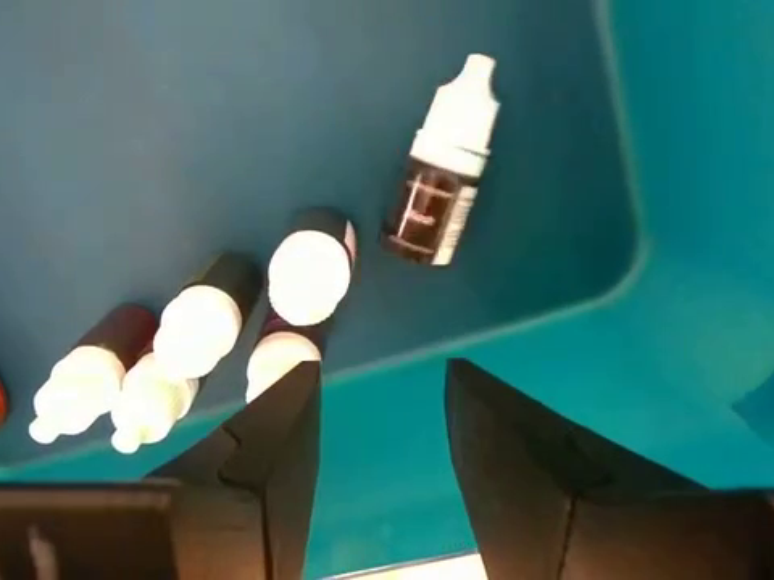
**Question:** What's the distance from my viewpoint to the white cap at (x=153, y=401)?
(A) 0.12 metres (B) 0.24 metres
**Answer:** A

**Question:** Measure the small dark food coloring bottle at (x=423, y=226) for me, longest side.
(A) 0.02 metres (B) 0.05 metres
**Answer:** B

